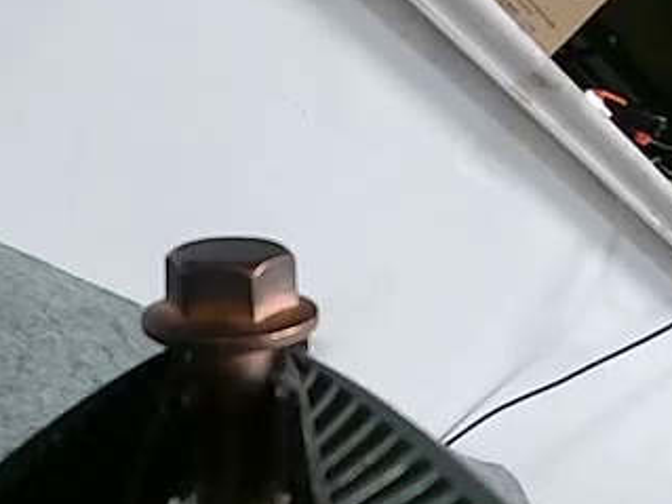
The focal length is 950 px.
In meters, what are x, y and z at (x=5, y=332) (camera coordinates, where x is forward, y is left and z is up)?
(0.446, 0.158, -0.038)

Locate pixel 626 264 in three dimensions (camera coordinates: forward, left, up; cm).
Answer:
(78.5, -23.3, -1.0)

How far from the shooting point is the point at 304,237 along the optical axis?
61.9cm

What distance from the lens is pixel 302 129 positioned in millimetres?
566

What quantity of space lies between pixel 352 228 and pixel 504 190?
11.8 centimetres

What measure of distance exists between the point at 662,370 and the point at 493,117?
37.0 centimetres

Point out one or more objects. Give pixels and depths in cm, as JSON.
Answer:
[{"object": "copper-coloured bolt", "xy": [228, 302], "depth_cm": 10.9}]

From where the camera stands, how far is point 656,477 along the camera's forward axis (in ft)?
3.250

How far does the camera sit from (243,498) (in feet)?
0.383

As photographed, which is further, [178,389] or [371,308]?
[371,308]

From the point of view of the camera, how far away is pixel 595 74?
747 millimetres

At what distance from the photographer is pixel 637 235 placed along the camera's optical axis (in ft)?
2.524

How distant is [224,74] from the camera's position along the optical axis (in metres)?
0.520

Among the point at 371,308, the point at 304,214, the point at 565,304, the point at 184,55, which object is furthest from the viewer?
the point at 565,304

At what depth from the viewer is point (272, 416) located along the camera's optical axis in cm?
11.4

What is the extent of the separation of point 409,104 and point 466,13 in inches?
2.71

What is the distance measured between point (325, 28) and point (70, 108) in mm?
149

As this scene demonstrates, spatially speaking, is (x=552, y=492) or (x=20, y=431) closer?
(x=20, y=431)
